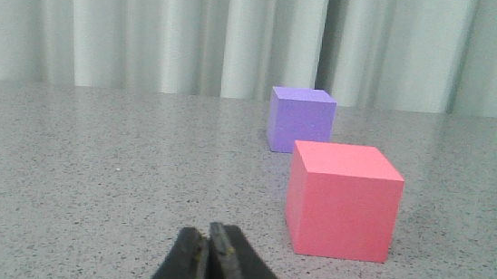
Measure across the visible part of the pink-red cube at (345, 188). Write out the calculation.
Physical span ≈ 8.2 cm
Edge pixels: (338, 257), (350, 144)
Span in the image = √((350 - 338)² + (257 - 144)²) = 114 px
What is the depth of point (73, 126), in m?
0.510
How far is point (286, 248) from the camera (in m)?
0.301
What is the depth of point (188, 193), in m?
0.369
